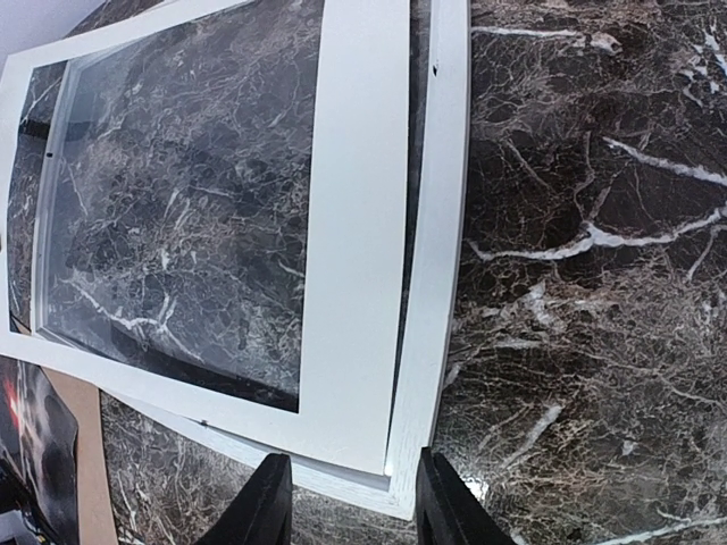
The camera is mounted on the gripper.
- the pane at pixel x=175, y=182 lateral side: Left
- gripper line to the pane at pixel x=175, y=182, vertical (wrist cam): Up 37 millimeters
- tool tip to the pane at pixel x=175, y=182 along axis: 193 millimeters
